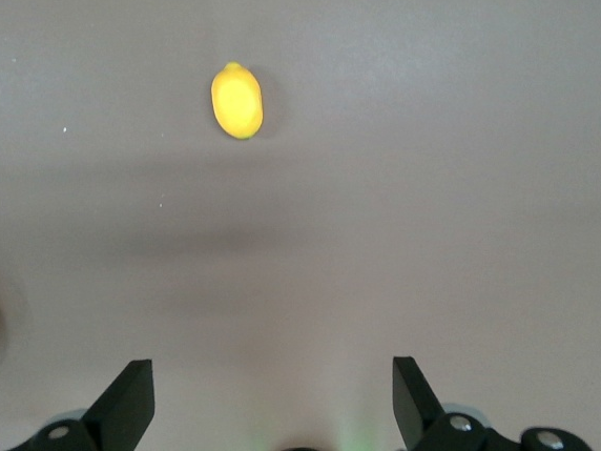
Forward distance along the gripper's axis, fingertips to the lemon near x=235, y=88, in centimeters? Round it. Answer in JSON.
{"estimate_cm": 34}
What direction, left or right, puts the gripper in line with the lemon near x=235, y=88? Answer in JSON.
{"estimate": "left"}
